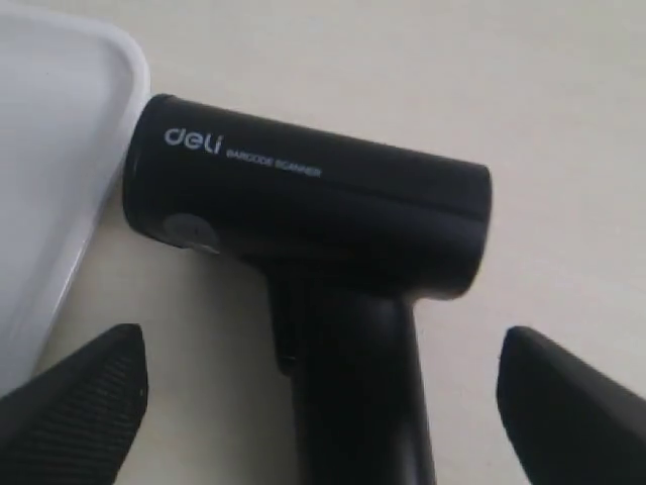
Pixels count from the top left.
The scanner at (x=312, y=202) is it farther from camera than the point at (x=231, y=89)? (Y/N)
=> N.
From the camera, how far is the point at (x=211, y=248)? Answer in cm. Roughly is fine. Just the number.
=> 15
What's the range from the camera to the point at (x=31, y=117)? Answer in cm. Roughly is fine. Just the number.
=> 21
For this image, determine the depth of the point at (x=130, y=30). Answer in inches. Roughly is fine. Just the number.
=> 9
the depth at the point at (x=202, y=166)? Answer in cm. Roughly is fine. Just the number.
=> 13
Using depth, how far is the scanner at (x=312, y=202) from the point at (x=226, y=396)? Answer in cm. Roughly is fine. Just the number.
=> 9
